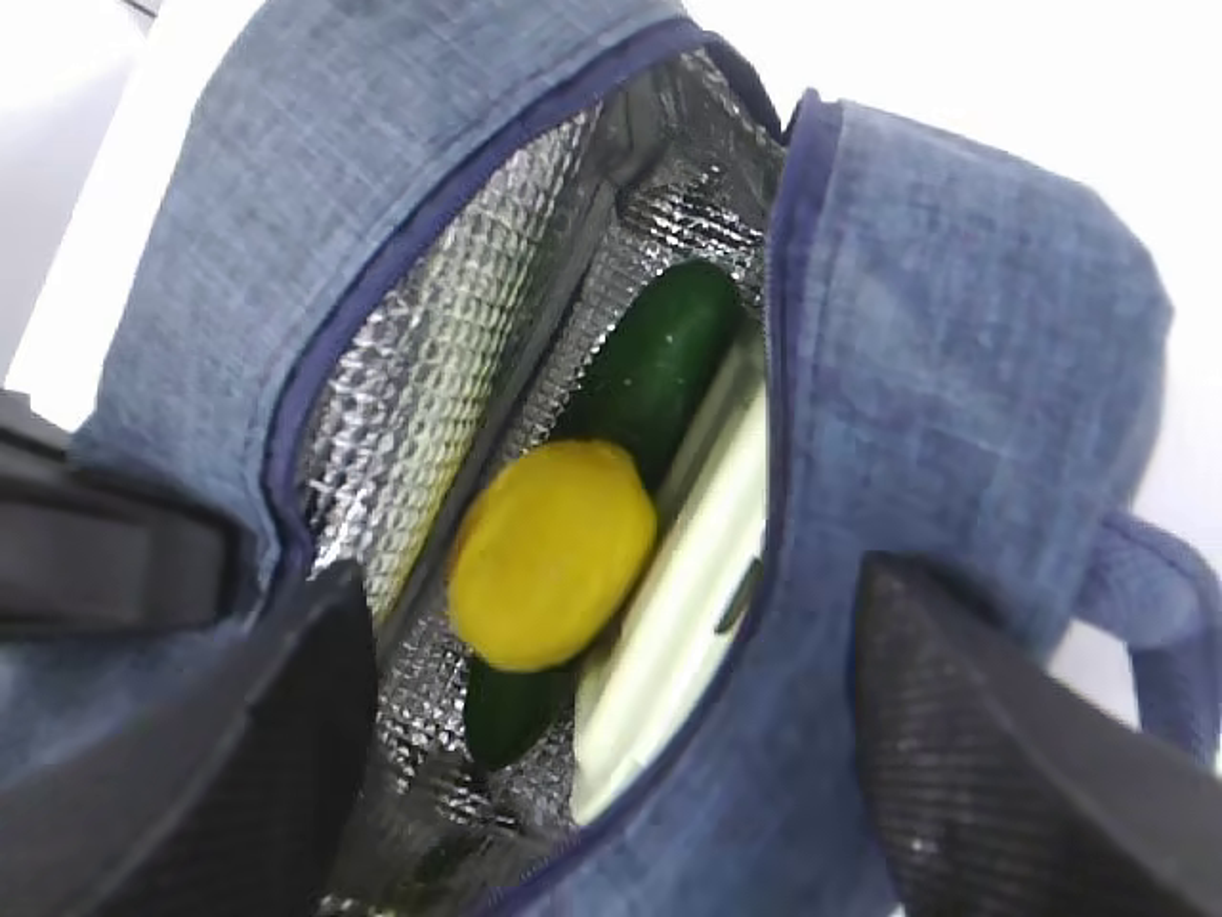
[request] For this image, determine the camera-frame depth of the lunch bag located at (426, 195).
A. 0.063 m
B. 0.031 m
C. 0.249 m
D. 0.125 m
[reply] D
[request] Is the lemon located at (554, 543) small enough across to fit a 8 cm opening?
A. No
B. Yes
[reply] B
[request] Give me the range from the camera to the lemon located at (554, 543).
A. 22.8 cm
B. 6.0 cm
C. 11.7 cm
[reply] A
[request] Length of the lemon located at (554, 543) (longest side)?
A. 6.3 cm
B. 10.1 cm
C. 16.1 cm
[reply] A
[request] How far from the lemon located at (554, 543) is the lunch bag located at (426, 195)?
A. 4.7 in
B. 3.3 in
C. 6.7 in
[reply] A
